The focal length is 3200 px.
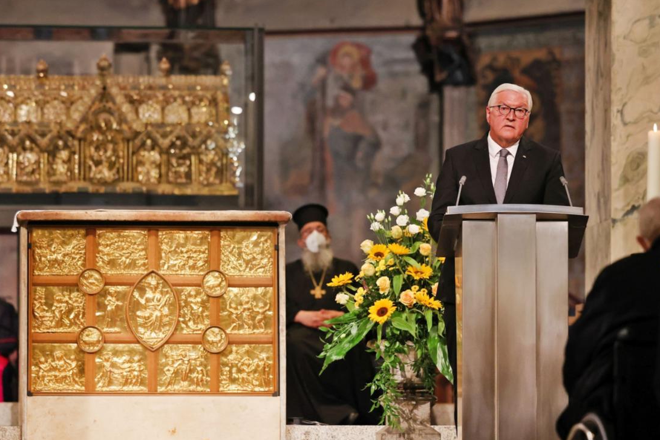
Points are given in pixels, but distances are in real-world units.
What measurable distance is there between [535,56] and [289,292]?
876 centimetres

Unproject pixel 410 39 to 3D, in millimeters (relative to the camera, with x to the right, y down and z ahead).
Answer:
(832, -1871, 33087)

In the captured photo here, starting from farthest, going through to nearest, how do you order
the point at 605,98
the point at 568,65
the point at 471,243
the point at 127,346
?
the point at 568,65
the point at 605,98
the point at 127,346
the point at 471,243

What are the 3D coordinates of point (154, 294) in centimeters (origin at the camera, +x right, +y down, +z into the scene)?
(-90, 38, 1640)

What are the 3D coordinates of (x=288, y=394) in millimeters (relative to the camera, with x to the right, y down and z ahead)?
(-283, 1199, 22008)

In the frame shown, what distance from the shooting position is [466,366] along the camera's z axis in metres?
12.4

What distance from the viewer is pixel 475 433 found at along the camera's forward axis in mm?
12448

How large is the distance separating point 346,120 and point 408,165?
87 centimetres

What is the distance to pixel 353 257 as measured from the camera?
3308 cm

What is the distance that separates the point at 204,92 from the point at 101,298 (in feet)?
30.1

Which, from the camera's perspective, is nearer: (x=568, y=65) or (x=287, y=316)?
(x=287, y=316)

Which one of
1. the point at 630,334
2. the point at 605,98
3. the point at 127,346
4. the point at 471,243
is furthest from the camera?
the point at 605,98

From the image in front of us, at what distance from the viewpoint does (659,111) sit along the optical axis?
18.9 meters

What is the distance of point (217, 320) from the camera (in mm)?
16438

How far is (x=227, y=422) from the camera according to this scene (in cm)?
1613

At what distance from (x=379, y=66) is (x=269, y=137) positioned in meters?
1.36

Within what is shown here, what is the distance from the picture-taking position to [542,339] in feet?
40.9

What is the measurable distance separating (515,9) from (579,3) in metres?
0.99

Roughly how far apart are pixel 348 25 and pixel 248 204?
7.92 m

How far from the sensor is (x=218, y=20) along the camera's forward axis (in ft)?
110

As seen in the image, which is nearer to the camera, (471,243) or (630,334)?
(630,334)

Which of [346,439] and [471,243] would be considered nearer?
[471,243]

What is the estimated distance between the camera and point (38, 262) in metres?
16.3
